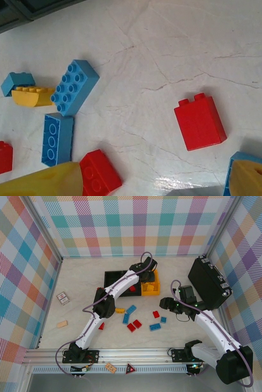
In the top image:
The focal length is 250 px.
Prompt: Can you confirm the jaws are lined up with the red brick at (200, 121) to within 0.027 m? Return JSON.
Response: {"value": false}

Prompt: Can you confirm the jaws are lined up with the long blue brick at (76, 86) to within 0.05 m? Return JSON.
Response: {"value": false}

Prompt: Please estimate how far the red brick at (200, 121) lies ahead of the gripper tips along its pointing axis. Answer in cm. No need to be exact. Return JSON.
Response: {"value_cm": 10}

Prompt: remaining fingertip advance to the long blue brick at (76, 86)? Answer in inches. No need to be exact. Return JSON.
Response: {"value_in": 7}

